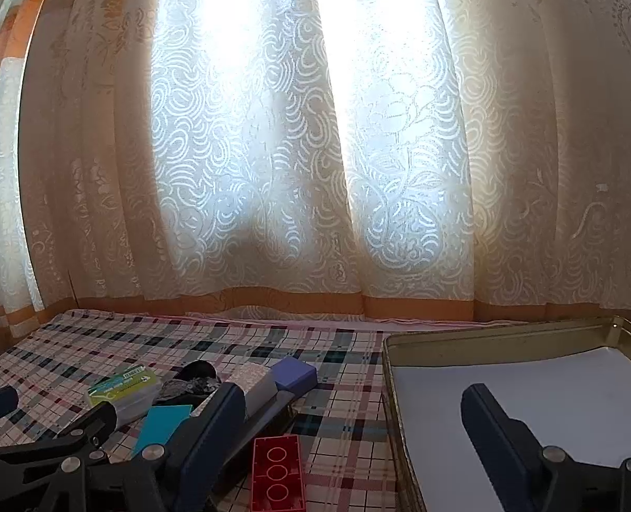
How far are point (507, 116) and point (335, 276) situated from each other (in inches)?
11.53

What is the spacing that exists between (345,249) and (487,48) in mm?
320

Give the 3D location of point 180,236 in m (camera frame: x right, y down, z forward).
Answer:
(-0.191, -0.032, 0.424)

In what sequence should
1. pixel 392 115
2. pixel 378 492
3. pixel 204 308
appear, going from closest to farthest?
pixel 378 492, pixel 392 115, pixel 204 308

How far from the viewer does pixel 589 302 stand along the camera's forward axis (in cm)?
32.1

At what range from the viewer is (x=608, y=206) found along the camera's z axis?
276 millimetres

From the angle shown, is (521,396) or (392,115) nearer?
(521,396)

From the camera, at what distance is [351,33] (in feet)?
1.02

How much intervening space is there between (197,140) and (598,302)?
60.5 centimetres

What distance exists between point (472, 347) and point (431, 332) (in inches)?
1.83

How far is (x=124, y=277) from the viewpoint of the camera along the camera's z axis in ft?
1.61

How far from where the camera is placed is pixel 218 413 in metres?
0.09

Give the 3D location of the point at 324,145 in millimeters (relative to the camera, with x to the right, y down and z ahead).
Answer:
(8, -126, 349)

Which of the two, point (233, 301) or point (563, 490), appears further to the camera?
point (233, 301)

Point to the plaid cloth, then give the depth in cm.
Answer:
(343, 358), 32.5 cm

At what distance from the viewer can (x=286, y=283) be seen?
0.43 metres

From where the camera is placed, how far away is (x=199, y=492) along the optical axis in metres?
0.06

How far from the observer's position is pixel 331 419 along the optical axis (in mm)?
234
